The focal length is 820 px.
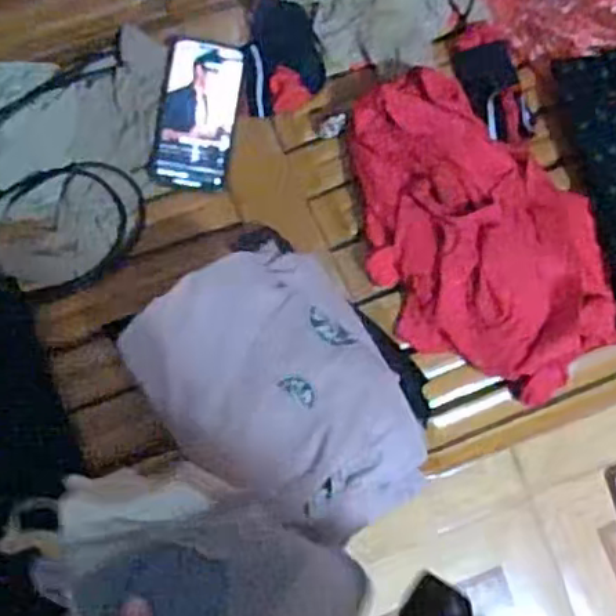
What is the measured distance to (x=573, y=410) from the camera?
0.844 m

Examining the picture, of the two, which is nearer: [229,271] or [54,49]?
[229,271]

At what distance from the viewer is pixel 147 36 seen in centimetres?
82.4

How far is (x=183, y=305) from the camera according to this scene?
687 mm

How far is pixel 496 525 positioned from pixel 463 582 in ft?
0.278

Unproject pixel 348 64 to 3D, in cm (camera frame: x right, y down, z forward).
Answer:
(4.3, -25.7, 86.7)

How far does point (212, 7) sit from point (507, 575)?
2.554 ft

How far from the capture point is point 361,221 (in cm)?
81.1

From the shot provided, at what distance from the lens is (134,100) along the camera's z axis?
2.709 feet

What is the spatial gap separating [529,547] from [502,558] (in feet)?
0.139

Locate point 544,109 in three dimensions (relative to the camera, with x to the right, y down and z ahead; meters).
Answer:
(0.246, -0.206, 0.860)

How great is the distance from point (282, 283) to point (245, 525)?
9.39 inches

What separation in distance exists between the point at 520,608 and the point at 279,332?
599mm

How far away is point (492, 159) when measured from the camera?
2.615ft

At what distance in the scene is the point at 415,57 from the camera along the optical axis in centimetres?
86.5

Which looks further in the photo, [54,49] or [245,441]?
[54,49]

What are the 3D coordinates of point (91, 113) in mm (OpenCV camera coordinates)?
(-217, -195, 817)

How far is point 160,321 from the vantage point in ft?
2.261

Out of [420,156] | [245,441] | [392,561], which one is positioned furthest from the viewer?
[392,561]

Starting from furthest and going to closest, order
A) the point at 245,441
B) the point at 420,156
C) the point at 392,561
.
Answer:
the point at 392,561
the point at 420,156
the point at 245,441

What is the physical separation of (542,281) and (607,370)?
0.432 feet

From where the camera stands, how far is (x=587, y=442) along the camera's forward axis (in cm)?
109.5

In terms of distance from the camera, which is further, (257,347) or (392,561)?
(392,561)
